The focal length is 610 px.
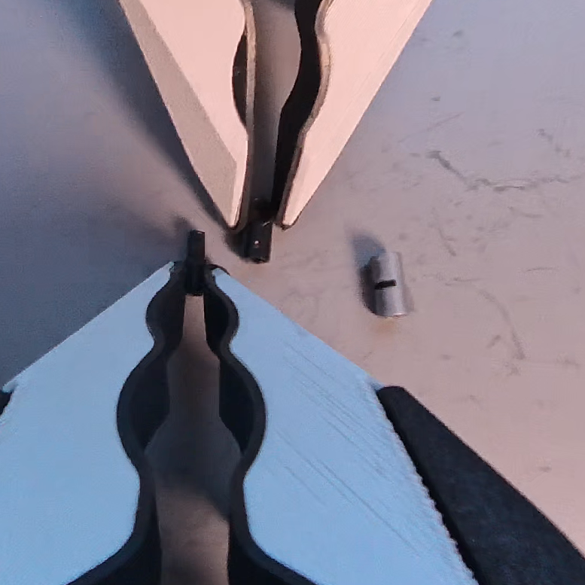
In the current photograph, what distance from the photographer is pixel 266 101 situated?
166mm

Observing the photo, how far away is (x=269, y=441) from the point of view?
0.086m

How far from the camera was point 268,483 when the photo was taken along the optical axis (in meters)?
0.078

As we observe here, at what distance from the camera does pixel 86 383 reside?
9.2cm

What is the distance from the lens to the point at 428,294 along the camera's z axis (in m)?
0.166

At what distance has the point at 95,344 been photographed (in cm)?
10.1

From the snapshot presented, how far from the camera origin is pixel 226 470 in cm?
14.6
